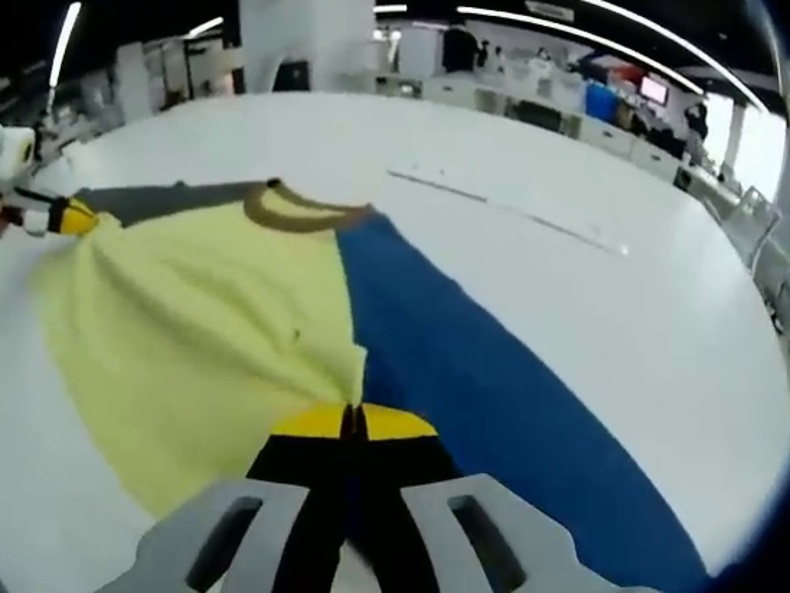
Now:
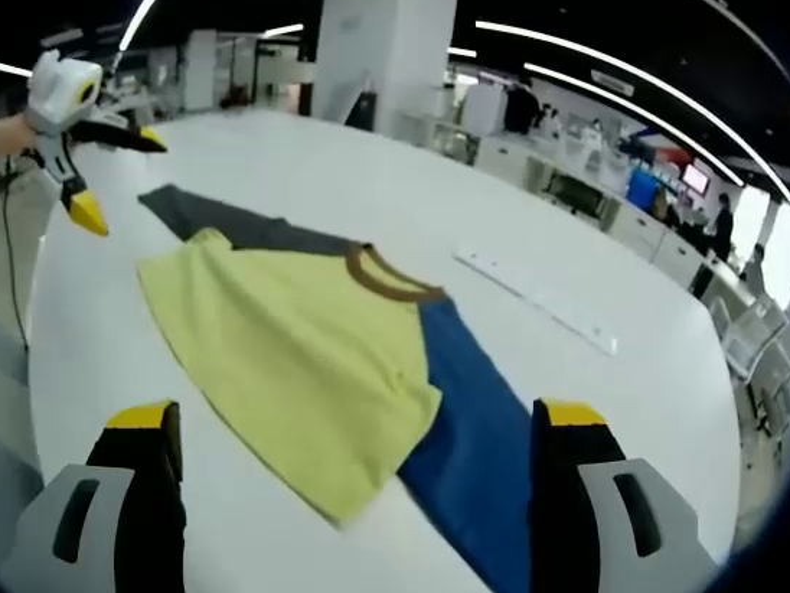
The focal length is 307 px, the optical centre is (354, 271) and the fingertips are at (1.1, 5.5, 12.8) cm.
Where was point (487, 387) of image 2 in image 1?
[454, 322]
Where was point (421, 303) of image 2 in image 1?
[340, 228]
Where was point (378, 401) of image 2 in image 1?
[263, 375]
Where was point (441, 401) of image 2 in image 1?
[367, 364]
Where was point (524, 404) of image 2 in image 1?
[517, 338]
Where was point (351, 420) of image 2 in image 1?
[233, 410]
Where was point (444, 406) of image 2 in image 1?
[377, 367]
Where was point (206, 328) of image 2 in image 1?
[80, 320]
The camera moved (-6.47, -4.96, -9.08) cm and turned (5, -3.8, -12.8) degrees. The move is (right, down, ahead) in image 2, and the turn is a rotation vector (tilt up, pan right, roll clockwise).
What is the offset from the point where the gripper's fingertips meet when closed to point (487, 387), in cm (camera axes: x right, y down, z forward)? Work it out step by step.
Same point in image 1: (454, 322)
Lens distortion: too large to triangulate
Estimated depth ≈ 25.4 cm
Right of the camera ≈ 12.5 cm
Down from the camera ≈ 10.9 cm
From the fingertips = (right, down, depth) - fingertips = (12.5, 10.9, 25.4) - (1.1, 5.5, 12.8) = (11.4, 5.4, 12.6) cm
Would the fingertips close on that exact spot? no
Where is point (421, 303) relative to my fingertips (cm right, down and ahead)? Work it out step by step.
Same point in image 1: (340, 228)
Lens distortion: small
Without the rotation = (340, 228) rotated by (-5, 3.8, 12.8) degrees = (367, 255)
Shift in x = 367 - 421 = -54 px
Pixels from centre = 367 - 354 = 13 px
Depth = (focal length × move right - pixels from centre × move ahead) / shift = (307 × (-6.47) - 13 × (-9.08)) / (-54) = (-1986.29 - (-118.04)) / (-54) = -1868.25 / (-54) = 34.6 cm
Right of the camera ≈ 7.7 cm
Down from the camera ≈ 3.7 cm
From the fingertips = (right, down, depth) - fingertips = (7.7, 3.7, 34.6) - (1.1, 5.5, 12.8) = (6.6, -1.8, 21.8) cm
Would the fingertips close on that exact spot? no
